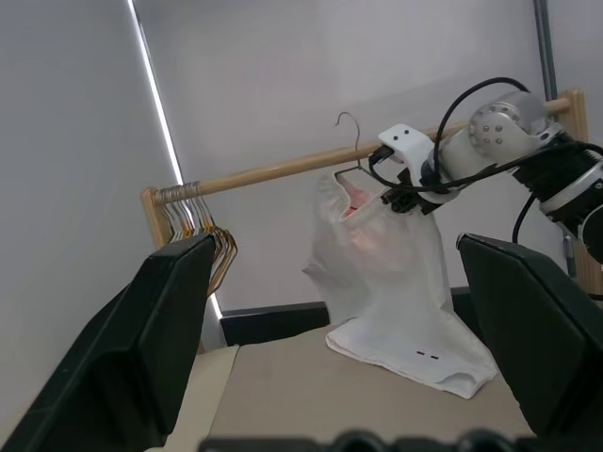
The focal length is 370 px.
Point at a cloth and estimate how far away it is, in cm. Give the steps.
Location: (375, 268)
Edge pixels: (337, 177), (423, 383)
Span in pixels = sqrt((423 - 337)**2 + (383 - 177)**2) = 223 px
Real span ~ 33.8 cm
Depth = focal length * real span / span in pixels = 370 * 33.8 / 223 = 56.1 cm
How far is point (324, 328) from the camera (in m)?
0.694
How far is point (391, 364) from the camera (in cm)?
53.0
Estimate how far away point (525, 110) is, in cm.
33.9
